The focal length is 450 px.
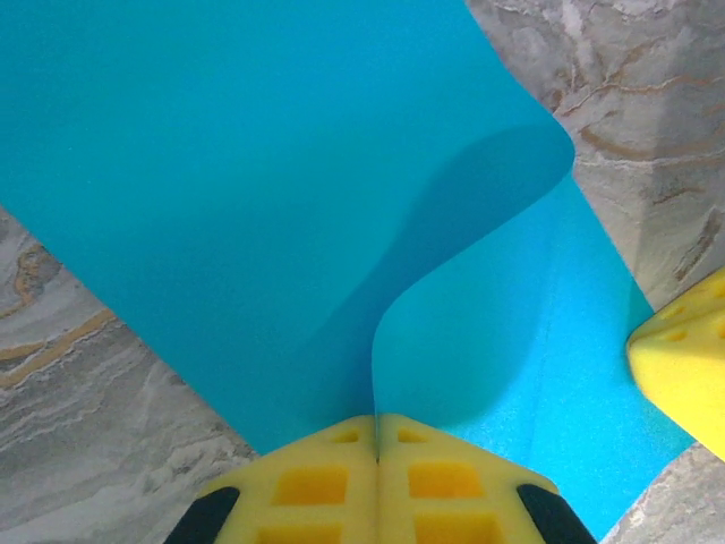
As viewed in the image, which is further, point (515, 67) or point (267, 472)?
point (515, 67)

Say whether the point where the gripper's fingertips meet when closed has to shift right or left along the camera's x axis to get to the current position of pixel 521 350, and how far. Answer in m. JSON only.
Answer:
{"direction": "right", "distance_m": 0.036}

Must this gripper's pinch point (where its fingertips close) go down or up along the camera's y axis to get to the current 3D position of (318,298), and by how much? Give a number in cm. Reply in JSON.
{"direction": "up", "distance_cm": 3.0}

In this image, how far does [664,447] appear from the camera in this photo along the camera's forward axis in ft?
0.41

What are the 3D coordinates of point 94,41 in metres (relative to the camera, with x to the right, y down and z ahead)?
(-0.050, -0.042, 0.080)

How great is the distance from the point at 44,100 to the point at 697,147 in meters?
0.15

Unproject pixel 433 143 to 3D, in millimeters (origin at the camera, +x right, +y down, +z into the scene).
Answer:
(15, -29, 99)

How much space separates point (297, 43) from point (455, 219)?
5.0 centimetres

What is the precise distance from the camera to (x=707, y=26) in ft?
0.39

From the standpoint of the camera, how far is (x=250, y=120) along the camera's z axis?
8.8cm

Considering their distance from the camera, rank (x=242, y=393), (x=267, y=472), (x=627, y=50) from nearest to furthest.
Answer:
1. (x=267, y=472)
2. (x=242, y=393)
3. (x=627, y=50)

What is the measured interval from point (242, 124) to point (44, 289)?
4.8 cm

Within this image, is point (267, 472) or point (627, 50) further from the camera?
point (627, 50)

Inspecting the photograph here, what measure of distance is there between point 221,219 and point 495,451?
0.08 metres

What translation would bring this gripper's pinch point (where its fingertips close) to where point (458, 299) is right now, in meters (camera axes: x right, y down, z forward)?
(0.020, -0.029, 0.010)

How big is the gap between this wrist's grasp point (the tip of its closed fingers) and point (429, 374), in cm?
2.0

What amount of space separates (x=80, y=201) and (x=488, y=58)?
91 mm

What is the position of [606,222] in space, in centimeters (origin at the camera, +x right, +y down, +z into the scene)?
(6.2, -1.3, 11.5)

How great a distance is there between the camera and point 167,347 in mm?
87

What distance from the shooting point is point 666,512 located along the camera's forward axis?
0.13 metres

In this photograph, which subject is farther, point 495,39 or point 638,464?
point 638,464

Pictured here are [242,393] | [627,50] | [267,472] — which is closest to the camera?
[267,472]

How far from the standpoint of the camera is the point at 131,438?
3.43 inches

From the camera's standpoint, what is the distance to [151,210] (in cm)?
8.4

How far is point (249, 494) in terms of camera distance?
0.204ft

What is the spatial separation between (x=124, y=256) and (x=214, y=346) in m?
0.02

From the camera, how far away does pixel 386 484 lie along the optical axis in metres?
0.06
